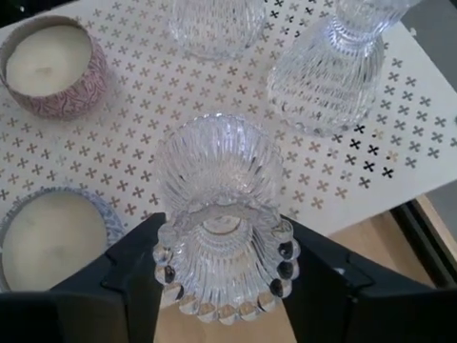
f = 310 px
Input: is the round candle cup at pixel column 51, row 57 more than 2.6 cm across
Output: yes
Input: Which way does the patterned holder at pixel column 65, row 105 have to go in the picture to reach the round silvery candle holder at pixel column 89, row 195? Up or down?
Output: down
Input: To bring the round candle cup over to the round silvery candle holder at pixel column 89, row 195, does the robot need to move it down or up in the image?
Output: down
